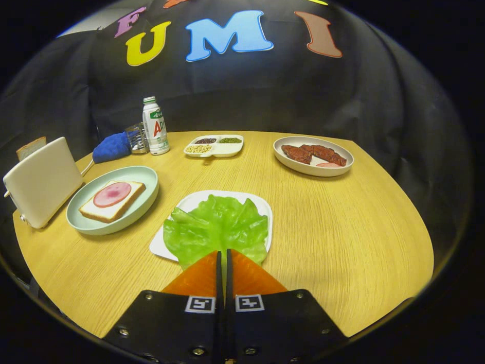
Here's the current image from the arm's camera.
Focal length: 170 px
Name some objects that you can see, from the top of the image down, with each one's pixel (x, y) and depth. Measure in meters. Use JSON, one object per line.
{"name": "white bottle", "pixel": [153, 118], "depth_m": 0.425}
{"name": "clear glass cup", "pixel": [136, 133], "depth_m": 0.486}
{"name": "blue cloth", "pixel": [116, 146], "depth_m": 0.486}
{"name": "white divided plate", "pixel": [218, 150], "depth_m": 0.451}
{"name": "brown cooked meat", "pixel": [325, 153], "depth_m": 0.364}
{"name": "brown cooked meat", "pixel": [300, 154], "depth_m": 0.362}
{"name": "white divided plate", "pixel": [311, 169], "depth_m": 0.299}
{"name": "light green round plate", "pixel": [145, 174], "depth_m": 0.337}
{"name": "pink ham slice", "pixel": [112, 194], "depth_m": 0.266}
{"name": "bread slice", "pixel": [110, 214], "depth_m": 0.221}
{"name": "white divided plate", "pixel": [157, 246], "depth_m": 0.185}

